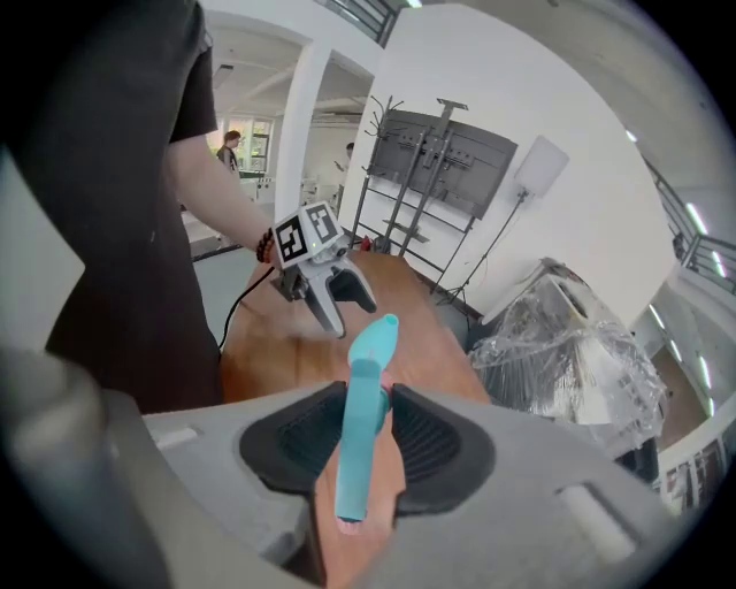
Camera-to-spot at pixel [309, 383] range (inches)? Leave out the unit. 11.6
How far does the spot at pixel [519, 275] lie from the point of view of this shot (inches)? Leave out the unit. 48.7
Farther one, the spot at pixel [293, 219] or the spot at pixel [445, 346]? spot at pixel [445, 346]
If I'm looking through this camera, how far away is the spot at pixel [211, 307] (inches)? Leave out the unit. 44.0
